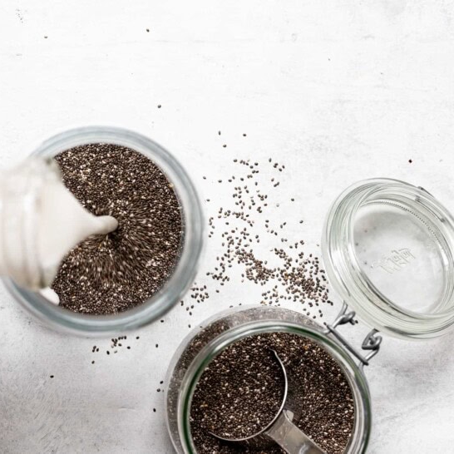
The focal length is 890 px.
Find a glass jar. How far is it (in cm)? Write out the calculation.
Pixel: (180, 268)
Edges: (101, 334), (150, 140)
Size in pixels = √((150 - 101)² + (334 - 140)²) = 200 px
Actual size ≈ 10.3 cm
Depth = focal length · actual size / size in pixels = 890 · 10.3 / 200 = 45.8 cm
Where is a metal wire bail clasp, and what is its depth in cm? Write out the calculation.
Pixel: (367, 342)
Edges: (336, 318), (374, 356)
Size in pixels = √((374 - 336)² + (356 - 318)²) = 54 px
Actual size ≈ 2.9 cm
Depth = focal length · actual size / size in pixels = 890 · 2.9 / 54 = 47.8 cm
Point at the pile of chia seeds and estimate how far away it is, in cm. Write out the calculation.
Pixel: (135, 233)
Edges: (114, 313), (122, 146)
Size in pixels = √((122 - 114)² + (313 - 146)²) = 167 px
Actual size ≈ 9.1 cm
Depth = focal length · actual size / size in pixels = 890 · 9.1 / 167 = 48.5 cm
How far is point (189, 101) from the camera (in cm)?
51.9
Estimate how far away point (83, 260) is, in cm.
48.4
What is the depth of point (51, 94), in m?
0.52
